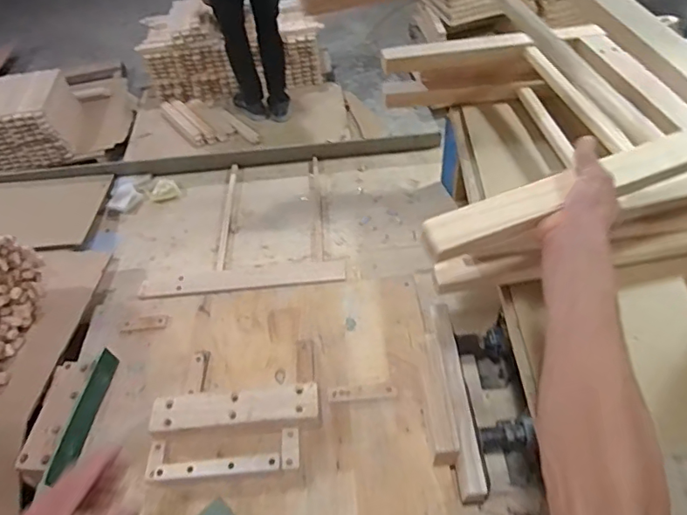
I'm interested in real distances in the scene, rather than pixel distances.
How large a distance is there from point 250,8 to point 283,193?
141.5cm

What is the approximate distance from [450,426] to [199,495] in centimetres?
37.0

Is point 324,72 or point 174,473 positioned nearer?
point 174,473

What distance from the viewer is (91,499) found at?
488 mm

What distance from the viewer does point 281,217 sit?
113.6cm

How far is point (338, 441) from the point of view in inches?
30.08

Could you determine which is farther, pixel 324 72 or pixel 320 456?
pixel 324 72

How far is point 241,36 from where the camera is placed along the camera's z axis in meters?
2.32

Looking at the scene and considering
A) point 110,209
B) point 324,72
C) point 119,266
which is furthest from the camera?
point 324,72

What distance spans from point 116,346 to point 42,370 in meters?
0.12

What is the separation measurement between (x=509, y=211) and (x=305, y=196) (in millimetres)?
708

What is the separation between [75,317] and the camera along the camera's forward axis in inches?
34.90

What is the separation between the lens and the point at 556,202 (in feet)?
1.69

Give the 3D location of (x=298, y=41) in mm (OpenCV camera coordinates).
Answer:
(-221, -1071, 2518)

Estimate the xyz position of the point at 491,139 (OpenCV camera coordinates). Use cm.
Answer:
(26.2, -21.0, 90.3)

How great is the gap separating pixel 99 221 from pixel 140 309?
311 millimetres

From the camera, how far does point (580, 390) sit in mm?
415

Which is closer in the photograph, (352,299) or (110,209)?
(352,299)

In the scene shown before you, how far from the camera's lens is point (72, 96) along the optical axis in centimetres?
253.8

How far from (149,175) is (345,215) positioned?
19.79 inches

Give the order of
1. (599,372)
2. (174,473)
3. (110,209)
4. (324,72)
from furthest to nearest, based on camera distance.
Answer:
(324,72)
(110,209)
(174,473)
(599,372)

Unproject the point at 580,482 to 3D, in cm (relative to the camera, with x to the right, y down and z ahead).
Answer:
(17.9, 17.0, 38.5)

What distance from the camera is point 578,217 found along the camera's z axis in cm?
49.2
